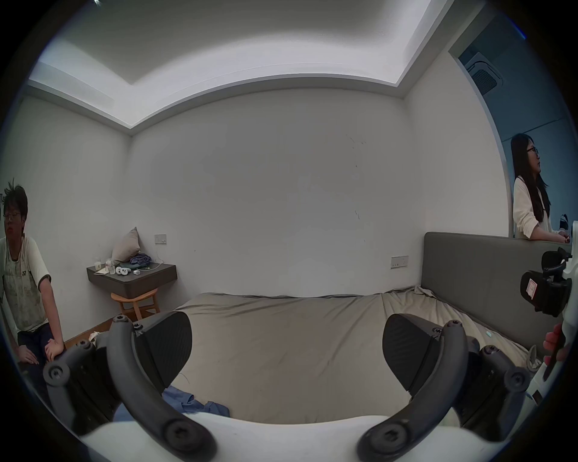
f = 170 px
<question>what is distance of the spot at (218,274) to the camera</question>
<answer>1.35 m</answer>
<question>What's the 3D distance the spot at (425,139) to the spot at (427,146)?</question>
<answer>0.07 m</answer>
<question>How far off is the spot at (204,121) from whoever took this picture?</question>
<answer>1.30 m</answer>
<question>Looking at this photo, what's the depth of the spot at (425,139)?</question>
<answer>1.03 m</answer>
<question>The spot at (253,152): less than 2 m from camera?</question>
<answer>yes</answer>
<question>is the camera less than 2 m away from the spot at (427,146)</question>
<answer>yes</answer>
<question>Given 3 m, is the spot at (320,152) nearer the camera than that?</question>
<answer>yes</answer>
